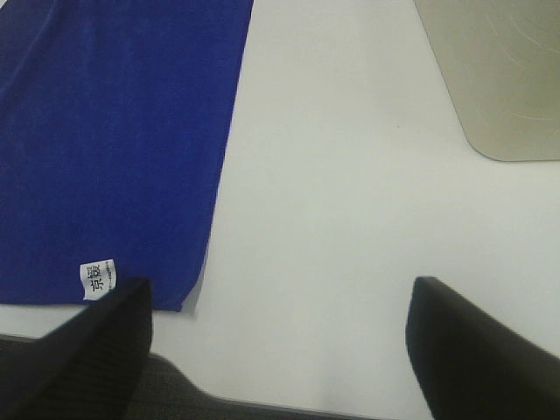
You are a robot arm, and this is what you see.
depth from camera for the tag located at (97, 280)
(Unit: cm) 34.3 centimeters.
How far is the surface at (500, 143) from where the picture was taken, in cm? 40.2 centimeters.
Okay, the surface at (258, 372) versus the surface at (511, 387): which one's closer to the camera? The surface at (511, 387).
